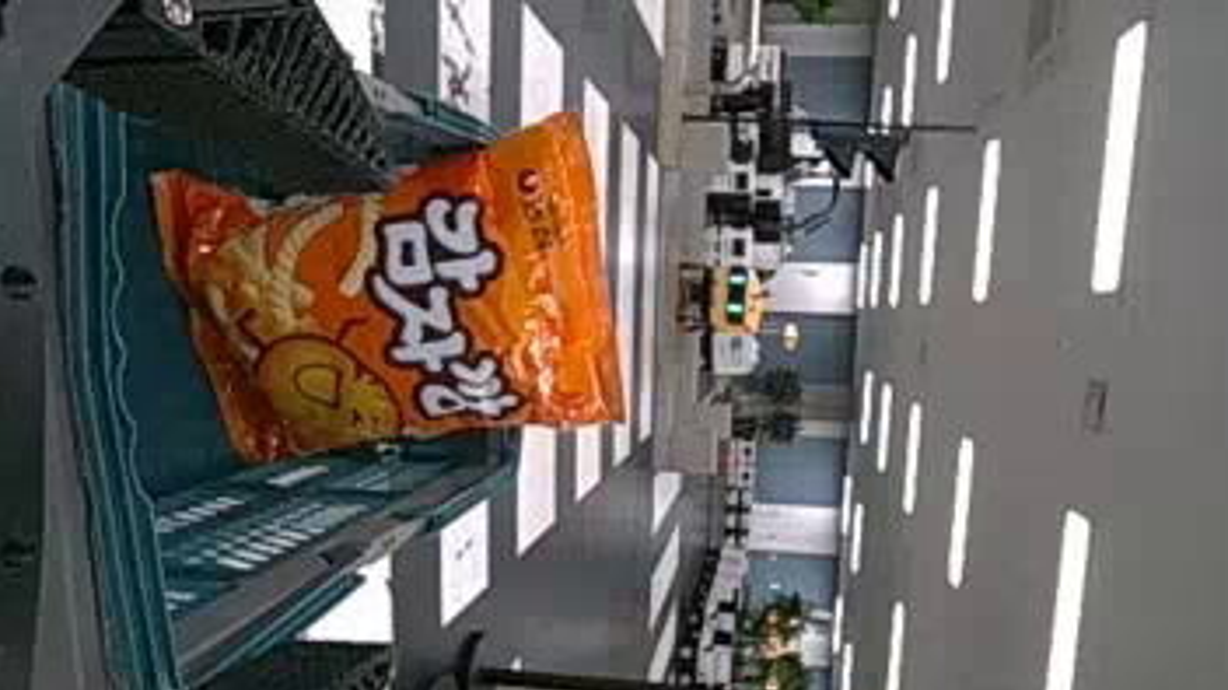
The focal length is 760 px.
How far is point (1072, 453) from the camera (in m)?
4.09
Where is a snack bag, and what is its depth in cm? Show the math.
Pixel: (404, 309)
Edge pixels: (193, 324), (602, 266)
Size in the image = √((602 - 193)² + (324 - 266)²) = 413 px
True size ≈ 21.6 cm
Depth = focal length · true size / size in the image = 760 · 21.6 / 413 = 39.7 cm
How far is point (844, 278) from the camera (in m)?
12.29
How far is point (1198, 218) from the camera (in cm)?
299.2
